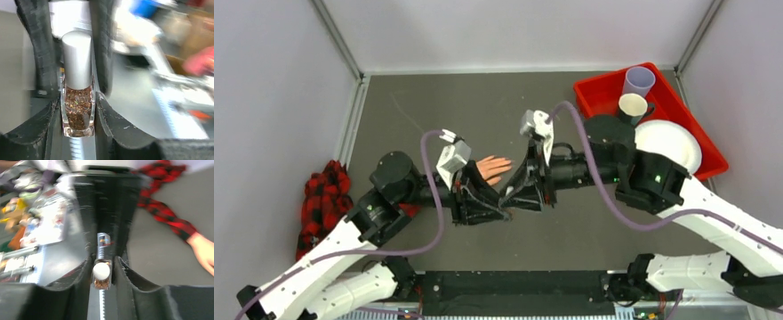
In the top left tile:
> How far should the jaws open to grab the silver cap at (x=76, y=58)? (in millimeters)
15 mm
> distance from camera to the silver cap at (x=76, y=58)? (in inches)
4.2 in
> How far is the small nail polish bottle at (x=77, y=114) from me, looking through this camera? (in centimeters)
11.9 cm
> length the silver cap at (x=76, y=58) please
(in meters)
0.032 m
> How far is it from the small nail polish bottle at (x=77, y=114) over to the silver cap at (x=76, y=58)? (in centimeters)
3.4 cm
